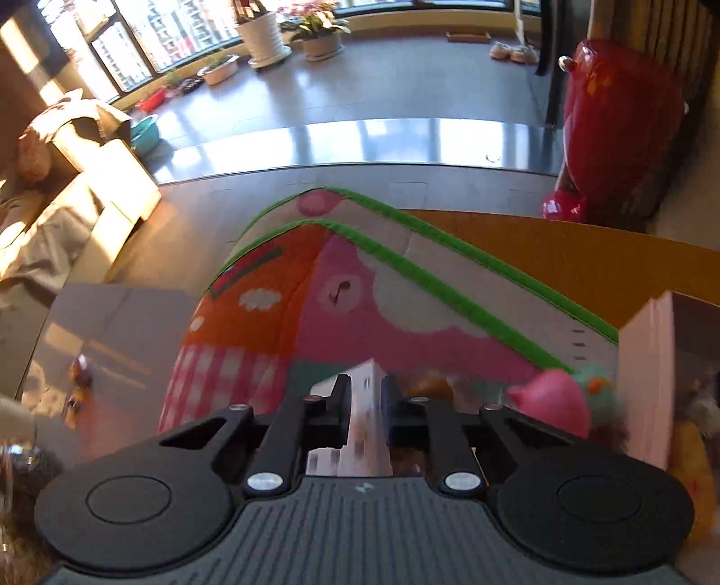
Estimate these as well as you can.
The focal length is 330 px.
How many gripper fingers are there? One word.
Two
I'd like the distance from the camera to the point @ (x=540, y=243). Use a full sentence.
From where the picture was taken, the point @ (x=540, y=243) is about 23.7 centimeters away.
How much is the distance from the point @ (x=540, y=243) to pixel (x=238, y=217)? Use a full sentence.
Measured point to point, the point @ (x=540, y=243) and pixel (x=238, y=217) are 109.5 centimeters apart.
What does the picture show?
A black gripper is over a table with a colourful green-edged mat and small objects, with a sunlit room and potted plants by the windows behind.
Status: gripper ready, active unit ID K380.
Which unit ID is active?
Unit K380
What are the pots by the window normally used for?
They are used for growing plants.
